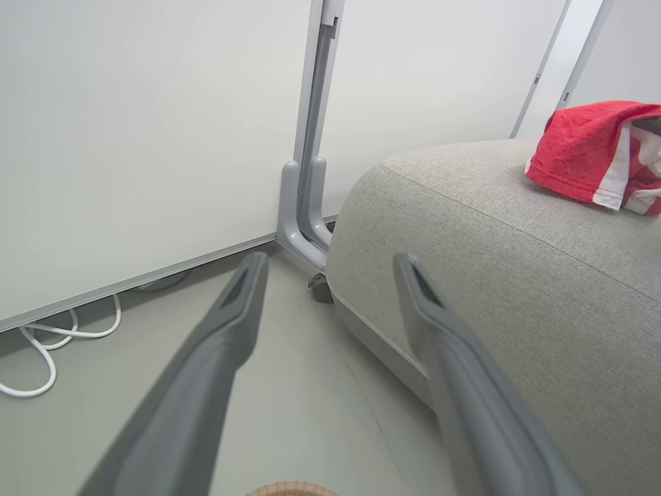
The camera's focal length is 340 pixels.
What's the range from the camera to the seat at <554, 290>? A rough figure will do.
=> 30 cm
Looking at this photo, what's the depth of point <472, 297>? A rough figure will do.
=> 36 cm
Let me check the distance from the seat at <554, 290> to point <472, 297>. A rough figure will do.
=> 8 cm
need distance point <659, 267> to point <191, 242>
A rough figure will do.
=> 63 cm
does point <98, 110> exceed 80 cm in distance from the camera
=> no
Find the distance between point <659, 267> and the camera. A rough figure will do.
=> 28 cm
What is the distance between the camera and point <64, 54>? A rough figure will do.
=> 36 cm
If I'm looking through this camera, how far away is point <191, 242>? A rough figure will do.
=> 61 cm
